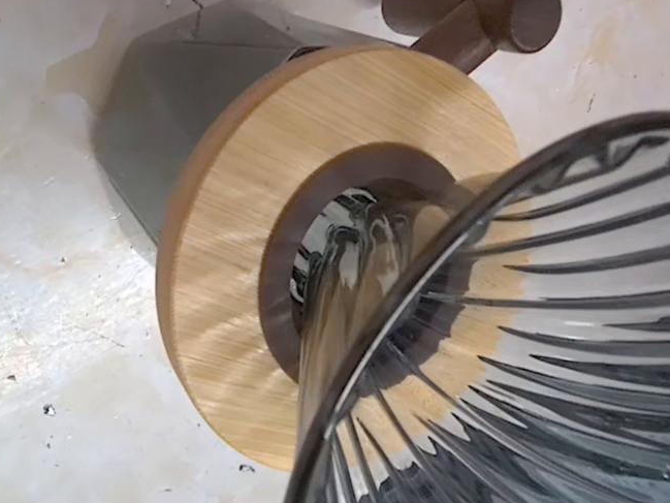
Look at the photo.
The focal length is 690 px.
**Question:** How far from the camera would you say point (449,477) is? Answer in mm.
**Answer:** ~164 millimetres

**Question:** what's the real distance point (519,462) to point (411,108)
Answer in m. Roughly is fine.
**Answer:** ~0.08 metres

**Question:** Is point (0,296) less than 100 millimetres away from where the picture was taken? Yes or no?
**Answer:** no

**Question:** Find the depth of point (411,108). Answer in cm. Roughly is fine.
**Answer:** ~16 centimetres

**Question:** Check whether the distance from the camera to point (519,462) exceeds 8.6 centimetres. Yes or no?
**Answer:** yes

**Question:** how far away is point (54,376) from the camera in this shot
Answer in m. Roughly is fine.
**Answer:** ~0.25 metres

